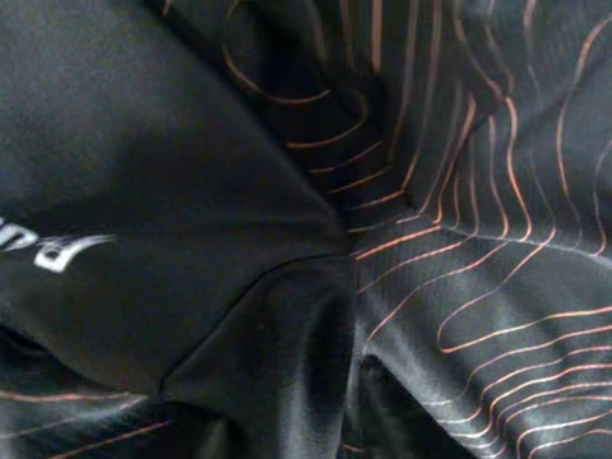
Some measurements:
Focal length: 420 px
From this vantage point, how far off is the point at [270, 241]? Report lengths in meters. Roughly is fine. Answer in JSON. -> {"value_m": 0.10}
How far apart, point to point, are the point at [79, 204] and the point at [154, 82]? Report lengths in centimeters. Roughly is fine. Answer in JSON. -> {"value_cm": 3}
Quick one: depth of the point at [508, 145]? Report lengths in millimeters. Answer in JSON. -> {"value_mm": 124}
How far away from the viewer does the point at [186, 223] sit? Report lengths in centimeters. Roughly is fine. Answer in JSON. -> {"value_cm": 10}
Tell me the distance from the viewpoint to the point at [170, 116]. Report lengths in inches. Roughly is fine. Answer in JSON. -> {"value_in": 4}
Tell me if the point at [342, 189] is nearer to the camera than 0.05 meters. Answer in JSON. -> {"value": false}
